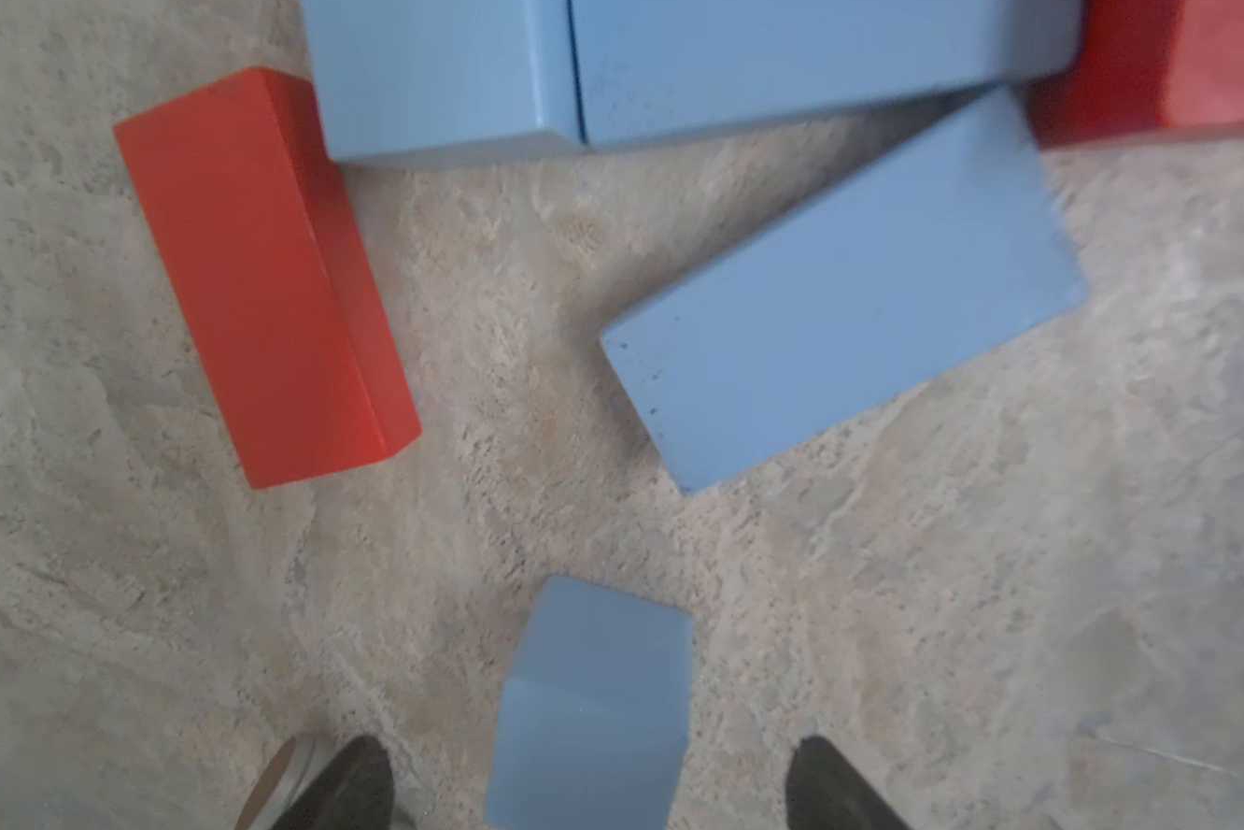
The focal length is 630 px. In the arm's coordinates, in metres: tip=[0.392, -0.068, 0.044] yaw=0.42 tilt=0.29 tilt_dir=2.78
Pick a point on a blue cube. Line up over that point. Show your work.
Blue cube: pixel (595, 708)
Going straight down, the gripper lands at: (593, 752)
Offset right in the image ≈ 0.001 m
Offset up in the image ≈ 0.007 m
Image right, in the arm's axes = (cos(yaw), sin(yaw)) = (cos(0.42), sin(0.42)) = (0.913, 0.408)
Image up, in the arm's axes = (-sin(yaw), cos(yaw)) = (-0.408, 0.913)
Move = offset right * image right + offset up * image up = 0.001 * (0.913, 0.408) + 0.007 * (-0.408, 0.913) = (-0.002, 0.007) m
Target = tip + move = (0.392, -0.068) + (-0.002, 0.007) = (0.390, -0.061) m
Length of the move = sqrt((-0.002)^2 + 0.007^2) = 0.007 m
Lined up before moving (within 0.02 m)? 0.007 < 0.02, so yes
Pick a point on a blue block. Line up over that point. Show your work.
Blue block: pixel (925, 260)
Going straight down, the gripper lands at: (593, 752)
Offset right in the image ≈ 0.043 m
Offset up in the image ≈ 0.069 m
Image right, in the arm's axes = (cos(yaw), sin(yaw)) = (cos(0.42), sin(0.42)) = (0.913, 0.408)
Image up, in the arm's axes = (-sin(yaw), cos(yaw)) = (-0.408, 0.913)
Move = offset right * image right + offset up * image up = 0.043 * (0.913, 0.408) + 0.069 * (-0.408, 0.913) = (0.011, 0.081) m
Target = tip + move = (0.392, -0.068) + (0.011, 0.081) = (0.403, 0.013) m
Length of the move = sqrt(0.011^2 + 0.081^2) = 0.082 m
Lined up before moving (within 0.02 m)? 0.082 >= 0.02, so no
